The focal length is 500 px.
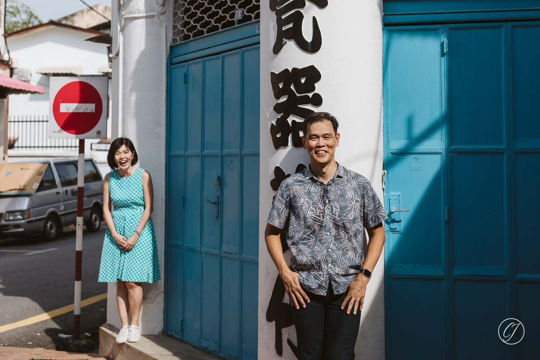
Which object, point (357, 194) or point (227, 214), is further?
point (227, 214)

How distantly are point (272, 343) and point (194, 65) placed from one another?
279 centimetres

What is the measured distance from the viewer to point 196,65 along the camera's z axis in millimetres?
4887

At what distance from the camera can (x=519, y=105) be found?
3.54 m

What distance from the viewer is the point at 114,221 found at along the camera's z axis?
4.81 meters

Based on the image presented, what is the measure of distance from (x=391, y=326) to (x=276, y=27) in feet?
7.70

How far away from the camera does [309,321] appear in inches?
114

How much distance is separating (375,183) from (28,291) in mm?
6197

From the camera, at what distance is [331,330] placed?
2.93 meters

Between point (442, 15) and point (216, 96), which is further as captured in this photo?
point (216, 96)

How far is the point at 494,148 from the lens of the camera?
355cm

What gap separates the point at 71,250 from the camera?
1110cm

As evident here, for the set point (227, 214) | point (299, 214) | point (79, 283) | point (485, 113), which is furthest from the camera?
point (79, 283)

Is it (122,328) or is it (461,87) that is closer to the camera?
(461,87)

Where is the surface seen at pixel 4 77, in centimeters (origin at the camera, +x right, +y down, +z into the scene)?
(-789, -305, 1474)

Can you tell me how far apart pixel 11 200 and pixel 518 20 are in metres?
11.3

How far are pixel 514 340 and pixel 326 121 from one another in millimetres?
2086

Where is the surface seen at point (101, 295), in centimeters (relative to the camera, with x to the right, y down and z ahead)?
(-252, 172, 741)

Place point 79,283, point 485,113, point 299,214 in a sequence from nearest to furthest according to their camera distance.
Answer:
point 299,214, point 485,113, point 79,283

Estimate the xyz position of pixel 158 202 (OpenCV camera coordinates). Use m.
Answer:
(-1.14, 0.23, 5.06)

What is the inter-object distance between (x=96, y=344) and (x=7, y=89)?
1281 cm

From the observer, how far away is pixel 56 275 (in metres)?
8.61

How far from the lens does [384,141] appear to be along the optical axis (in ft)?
12.0
